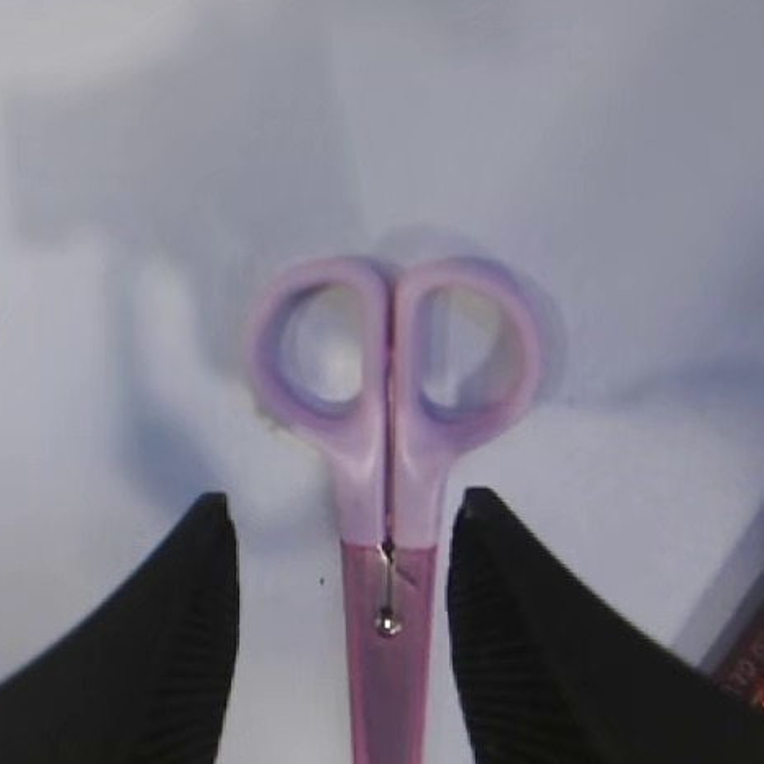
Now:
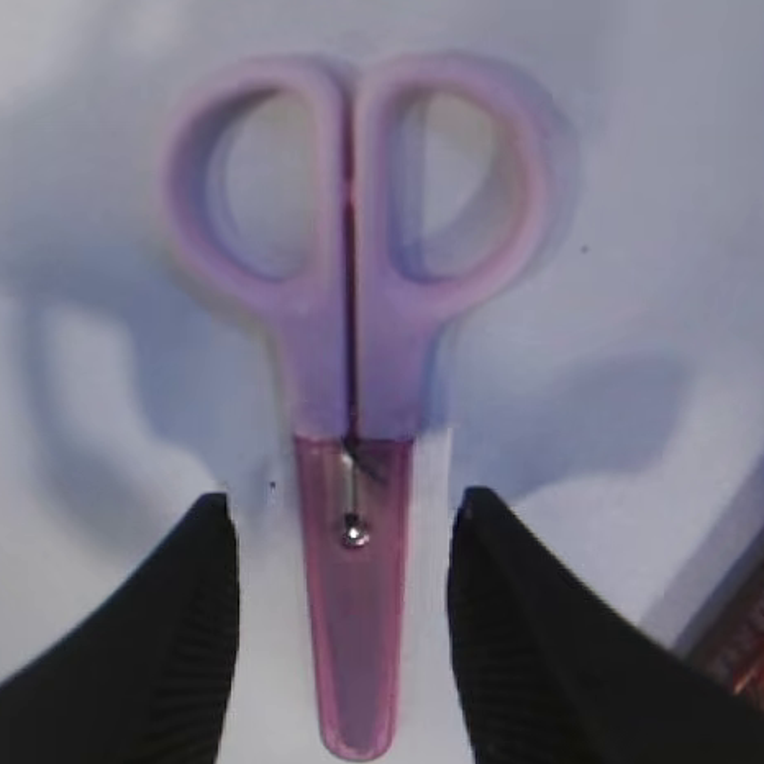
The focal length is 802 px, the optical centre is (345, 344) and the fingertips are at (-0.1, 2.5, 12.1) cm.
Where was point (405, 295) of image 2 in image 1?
[431, 433]
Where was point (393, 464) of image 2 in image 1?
[421, 570]
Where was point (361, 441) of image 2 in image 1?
[395, 547]
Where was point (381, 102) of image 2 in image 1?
[416, 296]
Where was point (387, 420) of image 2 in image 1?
[417, 532]
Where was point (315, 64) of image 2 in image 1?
[368, 265]
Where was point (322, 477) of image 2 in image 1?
[363, 576]
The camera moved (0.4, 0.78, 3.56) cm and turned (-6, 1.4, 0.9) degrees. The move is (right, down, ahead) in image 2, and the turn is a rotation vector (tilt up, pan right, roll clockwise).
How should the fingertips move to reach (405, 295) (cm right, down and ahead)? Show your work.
Same point in image 1: (431, 433)
Lens distortion: small
With the camera's turn undone = (431, 433) rotated by (6, -1.4, -0.9) degrees = (411, 347)
Disparity in y = 347 - 295 = 52 px
Pixels from centre = 347 - 344 = 3 px
Depth = (focal length × move down - pixels from centre × move ahead) / disparity = (802 × 0.78 - 3 × 3.56) / 52 = (625.56 - 10.68) / 52 = 614.88 / 52 = 11.8 cm
Right of the camera = (x - centre x) × depth / focal length = (405 - 345) × 11.8 / 802 = 0.9 cm
Down from the camera = (y - centre y) × depth / focal length = (295 - 344) × 11.8 / 802 = -0.7 cm
Offset = (right, down, depth) - fingertips = (0.9, -0.7, 11.8) - (-0.1, 2.5, 12.1) = (1.0, -3.2, -0.3) cm
Between the fingers? no
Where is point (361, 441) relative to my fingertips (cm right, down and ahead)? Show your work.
Same point in image 1: (395, 547)
Lens distortion: small, but the parallax is too slight for a reliable depth
Estimated depth ≈ 12.3 cm
Right of the camera = (x - centre x) × depth / focal length = (361 - 345) × 12.3 / 802 = 0.2 cm
Down from the camera = (y - centre y) × depth / focal length = (441 - 344) × 12.3 / 802 = 1.5 cm
Offset = (right, down, depth) - fingertips = (0.2, 1.5, 12.3) - (-0.1, 2.5, 12.1) = (0.3, -1.0, 0.2) cm
Between the fingers? maybe
